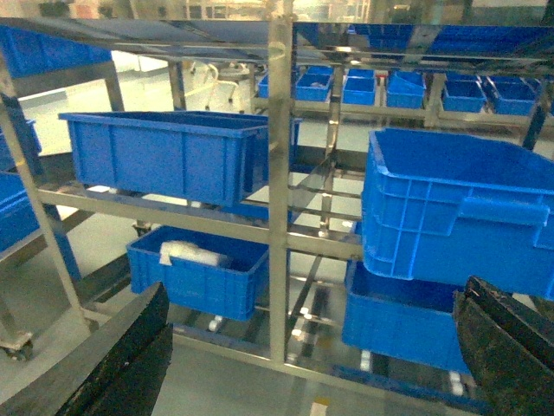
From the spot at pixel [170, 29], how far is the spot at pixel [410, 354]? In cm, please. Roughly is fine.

96

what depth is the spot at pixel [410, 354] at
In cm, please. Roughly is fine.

94

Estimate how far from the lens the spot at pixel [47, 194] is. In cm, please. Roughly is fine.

86

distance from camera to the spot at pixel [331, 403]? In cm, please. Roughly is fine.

109

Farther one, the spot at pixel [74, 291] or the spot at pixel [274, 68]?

spot at pixel [74, 291]

